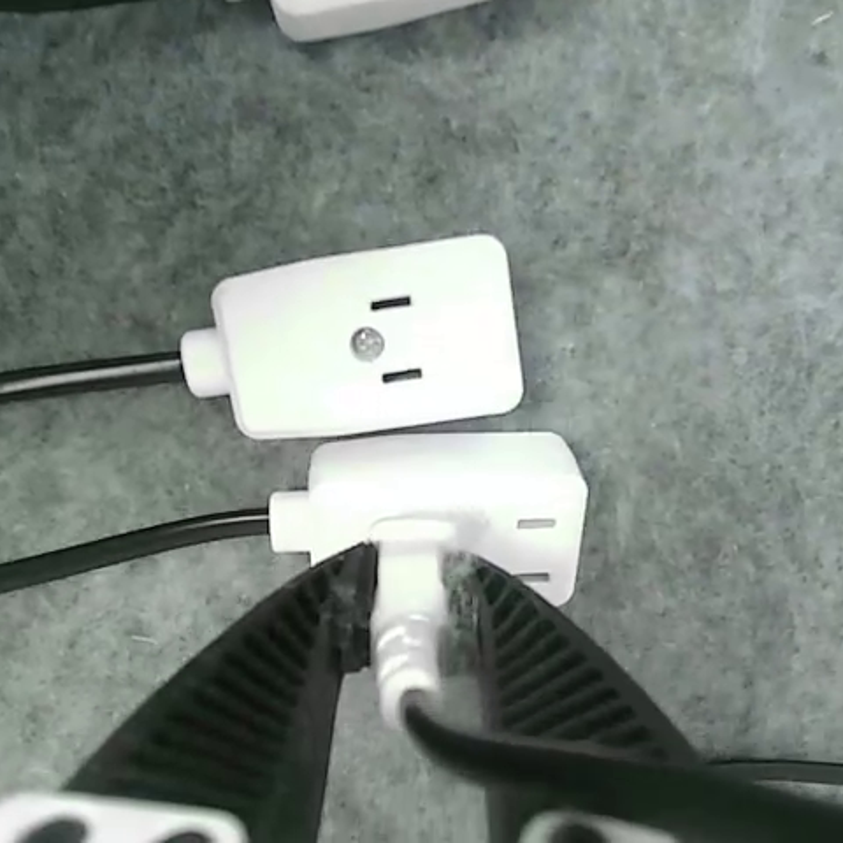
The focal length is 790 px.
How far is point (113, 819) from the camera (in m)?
0.07
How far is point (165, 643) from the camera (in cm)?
14.6
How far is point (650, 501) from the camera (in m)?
0.15
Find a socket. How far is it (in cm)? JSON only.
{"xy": [515, 501], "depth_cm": 13.8}
